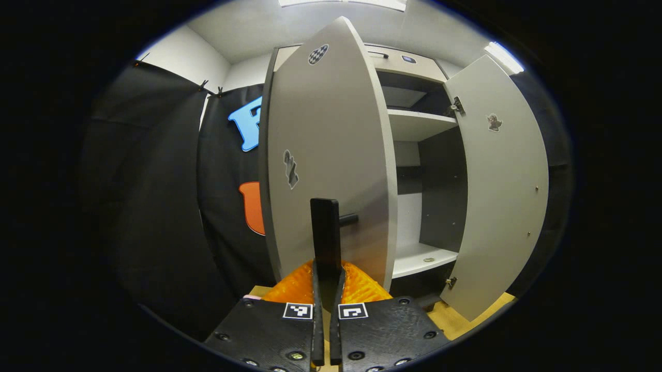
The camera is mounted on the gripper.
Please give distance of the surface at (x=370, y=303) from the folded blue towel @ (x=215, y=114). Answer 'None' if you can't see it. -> None
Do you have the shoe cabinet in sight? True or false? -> True.
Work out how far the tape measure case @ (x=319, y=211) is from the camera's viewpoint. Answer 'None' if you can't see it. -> None
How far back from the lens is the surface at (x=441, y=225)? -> ~0.457 m.
